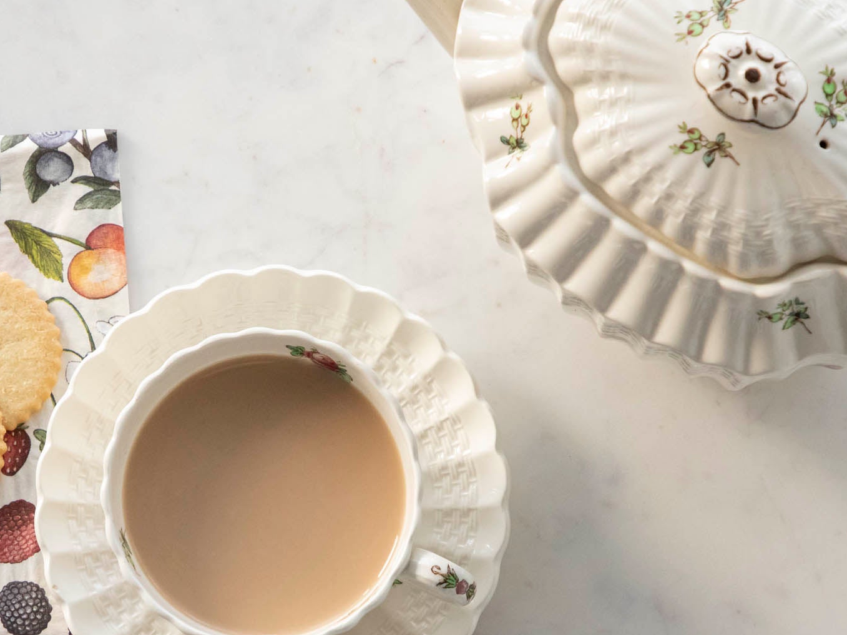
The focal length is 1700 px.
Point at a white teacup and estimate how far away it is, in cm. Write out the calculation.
Pixel: (401, 434)
Opposite edges: (135, 396), (468, 599)
Apparent span = sqrt((468 - 135)**2 + (599 - 396)**2) = 390 px
Actual span ~ 10.4 cm
Depth = focal length * actual span / apparent span = 1700 * 10.4 / 390 = 45.3 cm
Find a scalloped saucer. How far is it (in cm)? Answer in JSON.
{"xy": [384, 629], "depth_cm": 47.9}
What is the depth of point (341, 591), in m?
0.470
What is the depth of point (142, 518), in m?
0.471
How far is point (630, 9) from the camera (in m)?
0.417
